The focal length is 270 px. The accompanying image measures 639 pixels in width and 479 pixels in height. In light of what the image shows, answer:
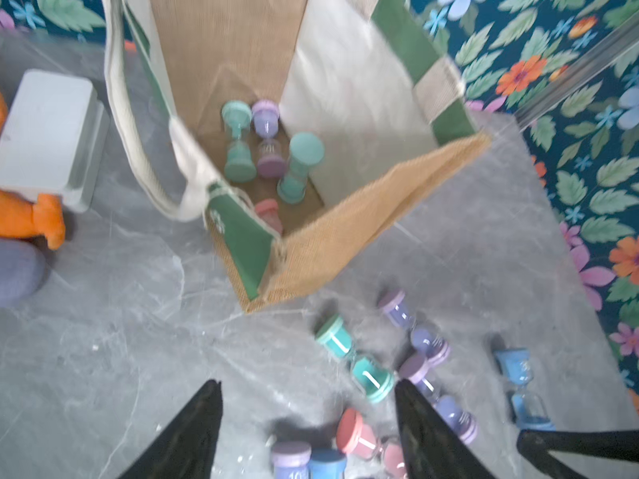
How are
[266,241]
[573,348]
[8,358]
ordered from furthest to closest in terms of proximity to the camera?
[573,348] → [8,358] → [266,241]

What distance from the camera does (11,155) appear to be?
26.7cm

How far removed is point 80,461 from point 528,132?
3.225 ft

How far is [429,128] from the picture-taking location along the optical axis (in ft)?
0.76

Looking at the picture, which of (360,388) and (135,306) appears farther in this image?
(360,388)

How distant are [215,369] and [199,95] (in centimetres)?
30.9

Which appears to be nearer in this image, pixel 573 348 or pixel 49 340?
pixel 49 340

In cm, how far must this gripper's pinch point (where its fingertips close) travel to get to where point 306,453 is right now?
24.7

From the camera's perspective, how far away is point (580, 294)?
1.729 ft

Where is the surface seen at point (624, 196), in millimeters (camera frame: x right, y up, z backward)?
(595, 79, -536)

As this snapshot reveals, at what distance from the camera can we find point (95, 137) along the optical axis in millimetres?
328

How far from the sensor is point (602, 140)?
560 millimetres

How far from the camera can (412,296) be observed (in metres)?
0.42

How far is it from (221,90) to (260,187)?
127 mm

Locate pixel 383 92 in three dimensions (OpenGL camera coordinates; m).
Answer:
(0.065, 0.140, -0.276)

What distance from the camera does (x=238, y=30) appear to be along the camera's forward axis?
11.24 inches

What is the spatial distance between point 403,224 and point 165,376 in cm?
38.8

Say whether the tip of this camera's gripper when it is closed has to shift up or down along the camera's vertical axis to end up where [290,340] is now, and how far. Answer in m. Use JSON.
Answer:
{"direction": "down", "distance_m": 0.071}

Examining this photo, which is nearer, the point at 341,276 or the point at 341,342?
the point at 341,342

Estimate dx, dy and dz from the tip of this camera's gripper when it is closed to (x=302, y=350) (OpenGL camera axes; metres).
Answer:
(-0.021, -0.083, -0.247)

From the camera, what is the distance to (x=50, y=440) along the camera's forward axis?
0.25 meters

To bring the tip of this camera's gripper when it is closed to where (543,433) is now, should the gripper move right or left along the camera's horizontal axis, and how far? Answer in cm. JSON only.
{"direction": "right", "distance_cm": 14.9}

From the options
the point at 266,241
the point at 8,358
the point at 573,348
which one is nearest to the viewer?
the point at 266,241

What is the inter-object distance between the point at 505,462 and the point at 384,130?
447mm

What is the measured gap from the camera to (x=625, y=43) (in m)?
0.52

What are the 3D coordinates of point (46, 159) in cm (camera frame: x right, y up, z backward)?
(-28.8, 7.9, -27.5)

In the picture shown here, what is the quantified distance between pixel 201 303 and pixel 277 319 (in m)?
0.10
